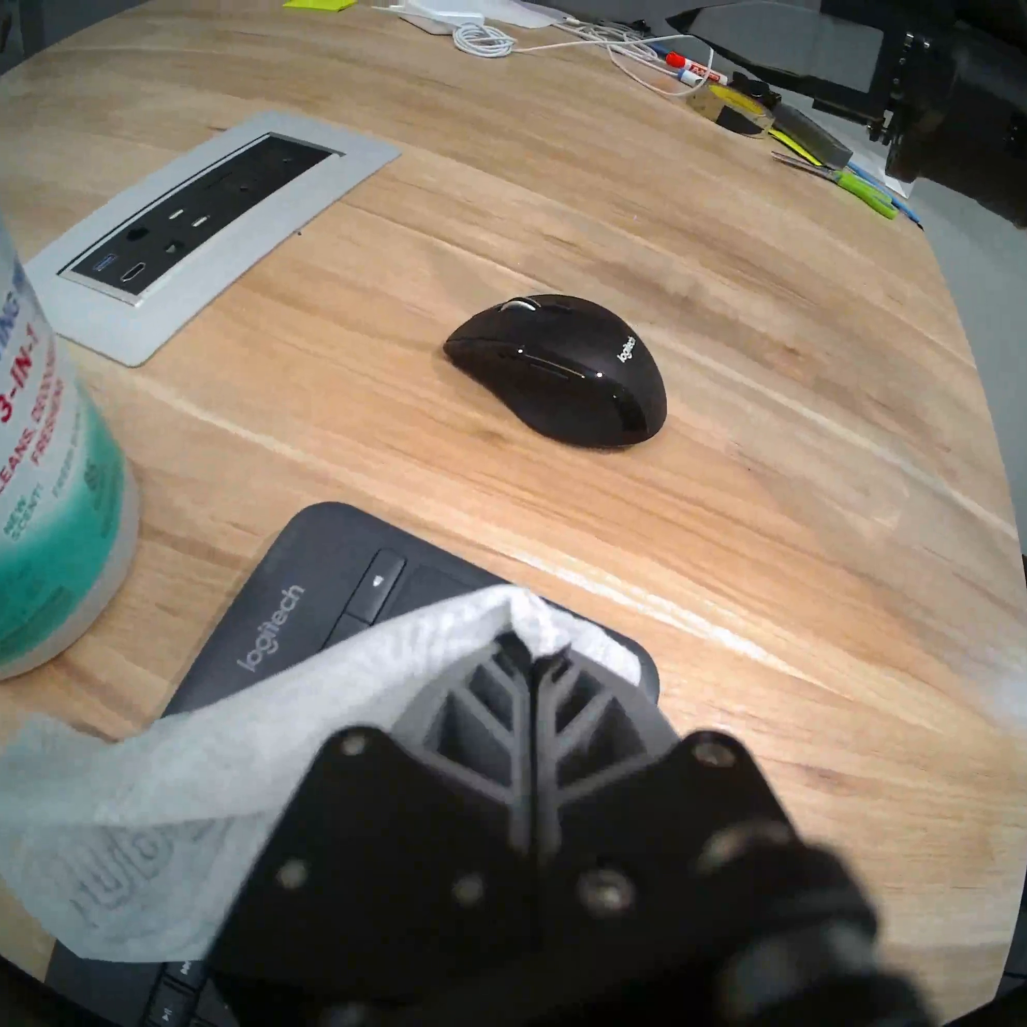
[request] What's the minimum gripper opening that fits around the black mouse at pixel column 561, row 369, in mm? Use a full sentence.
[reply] Side to side, the width of the black mouse at pixel column 561, row 369 is about 64 mm.
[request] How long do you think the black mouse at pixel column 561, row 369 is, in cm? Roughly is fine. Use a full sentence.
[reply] At its longest, the black mouse at pixel column 561, row 369 measures roughly 9 cm.
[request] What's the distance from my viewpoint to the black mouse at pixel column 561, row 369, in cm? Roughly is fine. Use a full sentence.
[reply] In this image, the depth of the black mouse at pixel column 561, row 369 is roughly 21 cm.
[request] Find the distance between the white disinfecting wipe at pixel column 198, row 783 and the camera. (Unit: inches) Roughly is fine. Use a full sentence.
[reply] Measured from the camera, the white disinfecting wipe at pixel column 198, row 783 is 4 in away.
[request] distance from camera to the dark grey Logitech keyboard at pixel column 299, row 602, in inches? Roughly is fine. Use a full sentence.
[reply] The dark grey Logitech keyboard at pixel column 299, row 602 is at a depth of 6 in.
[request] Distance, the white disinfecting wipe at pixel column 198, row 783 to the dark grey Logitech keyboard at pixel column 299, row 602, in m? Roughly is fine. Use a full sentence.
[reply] The Euclidean distance from the white disinfecting wipe at pixel column 198, row 783 to the dark grey Logitech keyboard at pixel column 299, row 602 measures 0.06 m.
